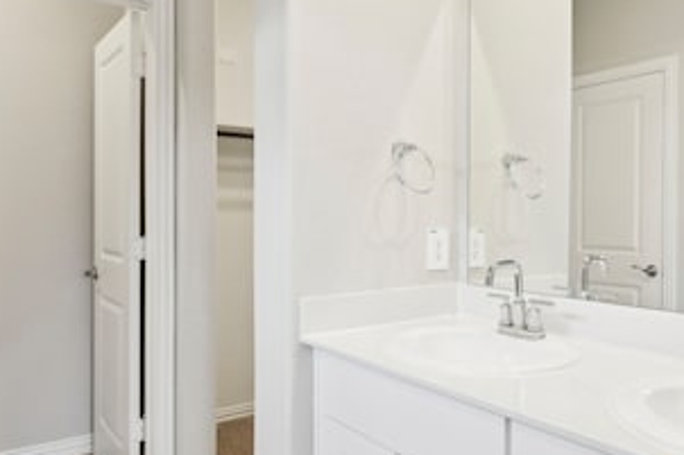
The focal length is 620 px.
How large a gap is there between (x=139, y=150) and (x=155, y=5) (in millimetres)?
542

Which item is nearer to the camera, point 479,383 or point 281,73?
point 479,383

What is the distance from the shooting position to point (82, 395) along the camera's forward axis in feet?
10.4

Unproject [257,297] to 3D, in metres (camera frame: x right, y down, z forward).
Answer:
(-0.22, 0.19, 1.79)

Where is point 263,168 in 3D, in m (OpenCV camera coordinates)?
(-0.19, -0.16, 1.74)

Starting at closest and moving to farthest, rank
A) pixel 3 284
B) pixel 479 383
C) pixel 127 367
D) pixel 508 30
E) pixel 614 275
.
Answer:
pixel 479 383 < pixel 614 275 < pixel 508 30 < pixel 127 367 < pixel 3 284

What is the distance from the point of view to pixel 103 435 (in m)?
2.94

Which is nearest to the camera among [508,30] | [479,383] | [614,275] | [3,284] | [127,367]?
[479,383]

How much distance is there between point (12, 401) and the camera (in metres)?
3.06

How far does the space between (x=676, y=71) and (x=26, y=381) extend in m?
2.96

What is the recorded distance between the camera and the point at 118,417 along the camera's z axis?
2686mm

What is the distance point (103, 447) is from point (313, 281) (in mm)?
1787

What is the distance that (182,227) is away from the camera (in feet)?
7.97

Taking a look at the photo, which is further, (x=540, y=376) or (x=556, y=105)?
(x=556, y=105)

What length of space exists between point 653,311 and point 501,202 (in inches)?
22.5

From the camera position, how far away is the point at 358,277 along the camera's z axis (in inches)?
68.2

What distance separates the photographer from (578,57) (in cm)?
156

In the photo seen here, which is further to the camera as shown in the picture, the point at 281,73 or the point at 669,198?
the point at 281,73

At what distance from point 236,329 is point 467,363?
2.20 meters

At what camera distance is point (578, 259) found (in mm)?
1563

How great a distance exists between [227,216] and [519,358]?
7.58 ft

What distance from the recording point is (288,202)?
1.62 metres

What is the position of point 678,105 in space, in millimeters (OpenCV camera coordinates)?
(783, -285, 1314)
